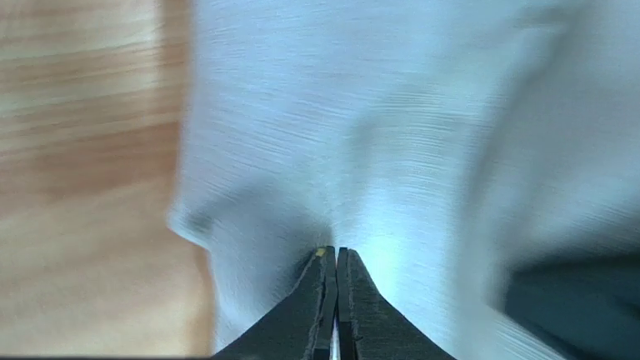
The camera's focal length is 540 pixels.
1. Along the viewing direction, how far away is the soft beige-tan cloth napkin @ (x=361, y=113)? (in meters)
~0.152 meters
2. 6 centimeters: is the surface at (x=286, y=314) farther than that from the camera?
yes
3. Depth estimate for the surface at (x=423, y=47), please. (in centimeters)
~15.1 centimeters
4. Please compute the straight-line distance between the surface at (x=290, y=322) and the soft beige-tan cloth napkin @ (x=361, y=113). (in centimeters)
~7.6 centimeters
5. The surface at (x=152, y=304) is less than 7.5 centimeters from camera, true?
no
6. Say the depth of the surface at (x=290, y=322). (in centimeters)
~9.1 centimeters
